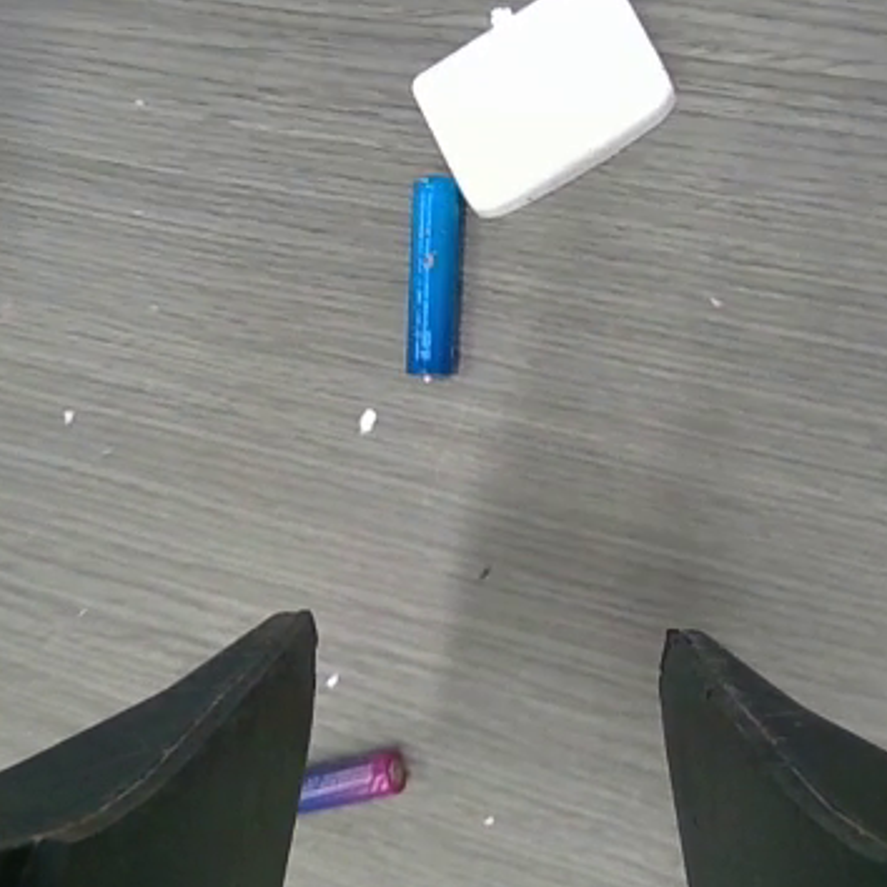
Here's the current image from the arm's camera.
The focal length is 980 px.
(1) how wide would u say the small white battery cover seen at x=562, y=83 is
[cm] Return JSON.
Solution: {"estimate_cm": 4.8}
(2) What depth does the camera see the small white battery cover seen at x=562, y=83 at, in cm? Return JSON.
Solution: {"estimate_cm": 20.6}
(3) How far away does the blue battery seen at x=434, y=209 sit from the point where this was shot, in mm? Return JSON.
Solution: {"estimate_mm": 212}
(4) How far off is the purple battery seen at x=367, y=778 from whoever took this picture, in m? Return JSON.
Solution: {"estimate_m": 0.226}
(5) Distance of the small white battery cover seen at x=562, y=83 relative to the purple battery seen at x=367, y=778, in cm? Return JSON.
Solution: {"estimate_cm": 15.9}
